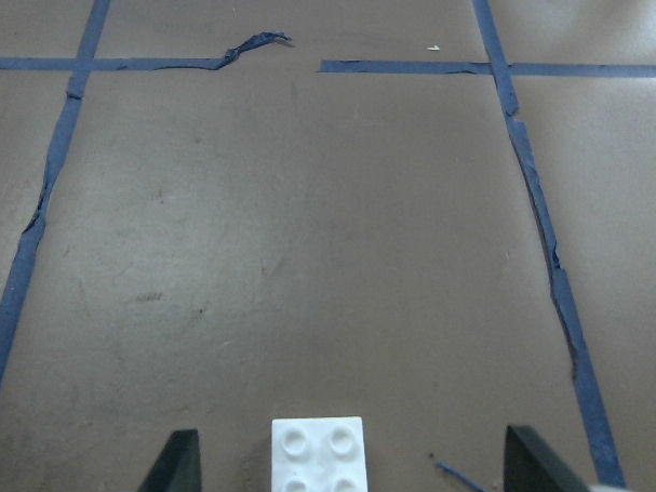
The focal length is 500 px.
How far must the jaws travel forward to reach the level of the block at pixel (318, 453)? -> About 0.9 cm
